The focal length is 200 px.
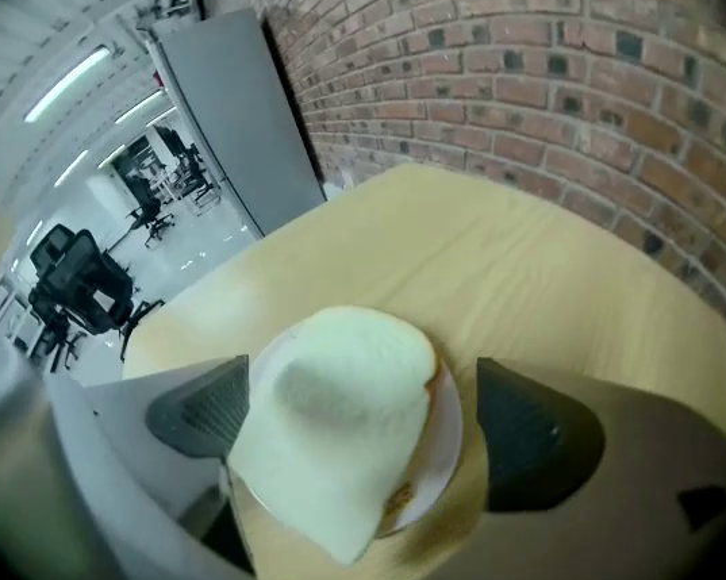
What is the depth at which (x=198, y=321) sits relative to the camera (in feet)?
0.737

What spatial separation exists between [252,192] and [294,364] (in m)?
1.283

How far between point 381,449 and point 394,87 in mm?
777

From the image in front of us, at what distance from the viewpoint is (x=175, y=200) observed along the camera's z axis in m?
2.463

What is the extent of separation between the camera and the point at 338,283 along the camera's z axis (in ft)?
0.697

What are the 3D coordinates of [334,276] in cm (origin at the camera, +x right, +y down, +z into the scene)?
(-3.1, -1.5, 22.1)

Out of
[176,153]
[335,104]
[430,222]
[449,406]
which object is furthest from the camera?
[176,153]

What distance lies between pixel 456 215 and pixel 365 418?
24.5 centimetres

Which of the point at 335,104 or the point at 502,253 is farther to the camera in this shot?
the point at 335,104

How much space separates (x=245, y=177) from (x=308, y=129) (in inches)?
19.64

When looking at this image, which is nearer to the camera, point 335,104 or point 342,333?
point 342,333

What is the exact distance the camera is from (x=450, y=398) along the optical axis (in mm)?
120

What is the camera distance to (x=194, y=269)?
1.651 metres

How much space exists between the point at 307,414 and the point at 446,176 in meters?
0.387

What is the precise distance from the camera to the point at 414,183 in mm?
317

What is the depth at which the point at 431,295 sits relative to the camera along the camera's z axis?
0.595ft

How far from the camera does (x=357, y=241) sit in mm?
250

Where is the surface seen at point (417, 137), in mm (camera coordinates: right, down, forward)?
(173, -469, 523)

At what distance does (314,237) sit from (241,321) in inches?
5.81

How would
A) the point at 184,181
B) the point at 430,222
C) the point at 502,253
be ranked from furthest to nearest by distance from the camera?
the point at 184,181, the point at 430,222, the point at 502,253

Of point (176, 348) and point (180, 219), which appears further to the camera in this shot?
point (180, 219)

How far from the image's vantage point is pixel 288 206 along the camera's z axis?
126.9 cm

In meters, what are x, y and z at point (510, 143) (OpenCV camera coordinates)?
(0.334, -0.314, 0.331)
